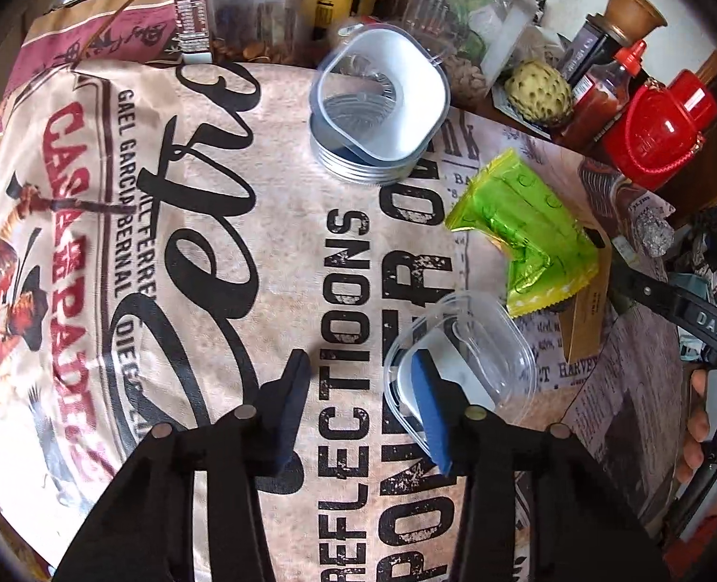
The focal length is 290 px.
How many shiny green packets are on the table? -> There is one shiny green packet.
Need depth of the surface at x=468, y=114 from the camera. -> 198 mm
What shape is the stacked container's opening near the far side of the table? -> It is roughly square with rounded corners.
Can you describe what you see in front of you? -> I see a table covered with a beige cloth printed with large dark lettering and some red text. Clear plastic containers and a shiny green packet sit on it, with a clutter of bottles, jars and other items along the far edge. My two dark gripper fingers reach in from the bottom, and part of someone's hand is visible at the right.
Which is at less depth: the rounded white container at pixel x=383, y=103 or the printed tablecloth at pixel x=182, y=272? -> the printed tablecloth
